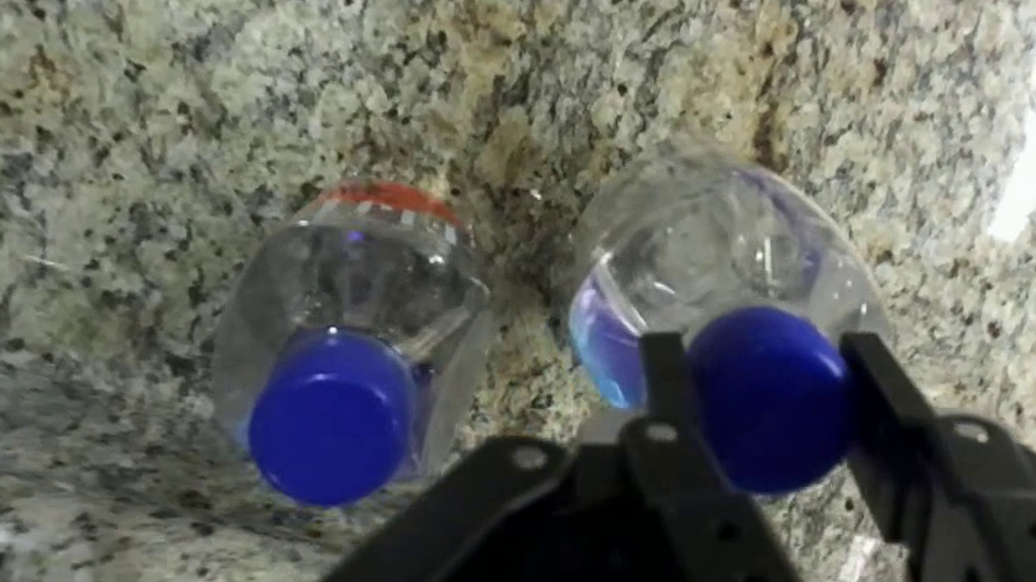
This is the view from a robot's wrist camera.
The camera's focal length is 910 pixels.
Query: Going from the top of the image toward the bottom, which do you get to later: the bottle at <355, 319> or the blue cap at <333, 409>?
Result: The blue cap.
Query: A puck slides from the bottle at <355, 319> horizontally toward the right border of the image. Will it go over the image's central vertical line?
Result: Yes.
